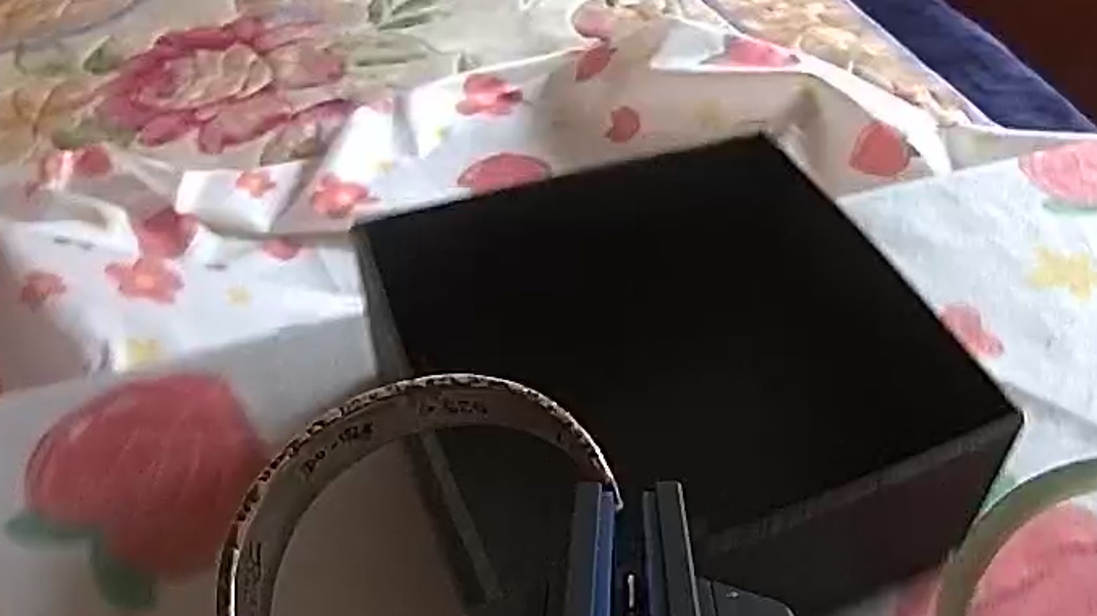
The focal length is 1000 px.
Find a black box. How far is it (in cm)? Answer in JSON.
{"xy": [696, 308], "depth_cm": 31.3}
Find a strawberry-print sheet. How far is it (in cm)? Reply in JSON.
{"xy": [13, 285], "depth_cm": 55.8}
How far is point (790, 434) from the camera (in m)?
0.284
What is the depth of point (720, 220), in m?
0.306
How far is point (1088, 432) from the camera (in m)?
0.290
